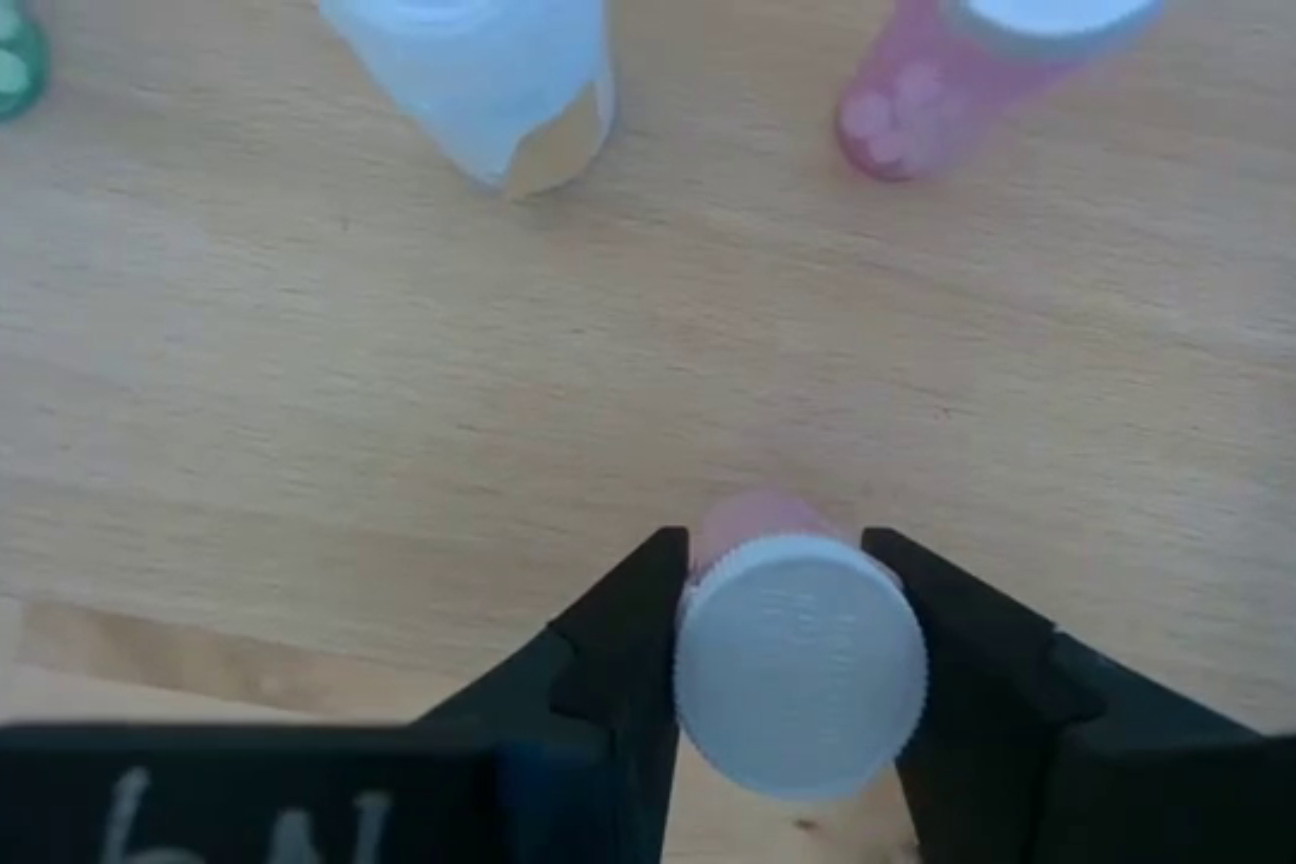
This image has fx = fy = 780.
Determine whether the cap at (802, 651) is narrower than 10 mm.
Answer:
No
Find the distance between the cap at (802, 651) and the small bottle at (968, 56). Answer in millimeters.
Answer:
About 73 mm
